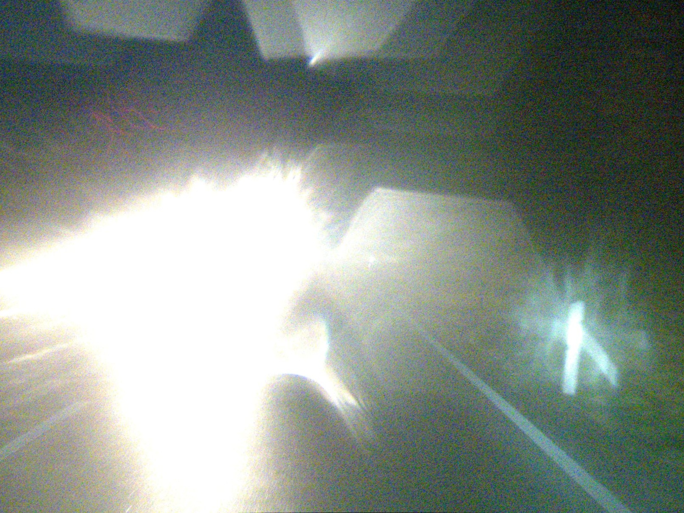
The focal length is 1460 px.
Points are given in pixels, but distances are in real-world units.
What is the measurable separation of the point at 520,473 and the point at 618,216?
28791 mm

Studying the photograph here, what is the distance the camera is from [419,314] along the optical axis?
28097mm

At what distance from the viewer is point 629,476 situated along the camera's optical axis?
30.5ft

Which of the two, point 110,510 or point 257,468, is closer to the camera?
point 110,510

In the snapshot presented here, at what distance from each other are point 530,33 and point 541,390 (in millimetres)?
19935

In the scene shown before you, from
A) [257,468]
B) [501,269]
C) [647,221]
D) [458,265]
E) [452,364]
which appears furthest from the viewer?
[458,265]

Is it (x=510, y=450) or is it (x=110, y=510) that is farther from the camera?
(x=510, y=450)

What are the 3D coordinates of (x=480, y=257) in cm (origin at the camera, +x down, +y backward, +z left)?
(2, -5005, -474)

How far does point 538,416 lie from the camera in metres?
12.2

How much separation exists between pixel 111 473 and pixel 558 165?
33.8 meters

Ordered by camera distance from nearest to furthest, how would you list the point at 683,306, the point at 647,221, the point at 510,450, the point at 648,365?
the point at 510,450, the point at 648,365, the point at 683,306, the point at 647,221

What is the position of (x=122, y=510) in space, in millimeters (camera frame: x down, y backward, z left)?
(1381, -8043, 1205)

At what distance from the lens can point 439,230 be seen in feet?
226

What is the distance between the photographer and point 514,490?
8.67 metres

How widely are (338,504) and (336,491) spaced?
0.45m

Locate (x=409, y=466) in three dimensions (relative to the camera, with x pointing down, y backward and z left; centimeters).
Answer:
(138, -971, -45)

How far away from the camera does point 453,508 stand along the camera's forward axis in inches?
322

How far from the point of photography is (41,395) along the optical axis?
13.8 meters

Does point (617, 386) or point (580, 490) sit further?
point (617, 386)

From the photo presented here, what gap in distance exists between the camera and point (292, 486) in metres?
8.85

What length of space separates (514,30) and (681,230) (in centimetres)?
666

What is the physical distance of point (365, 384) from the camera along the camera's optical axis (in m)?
14.9

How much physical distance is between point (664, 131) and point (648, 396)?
16639 mm
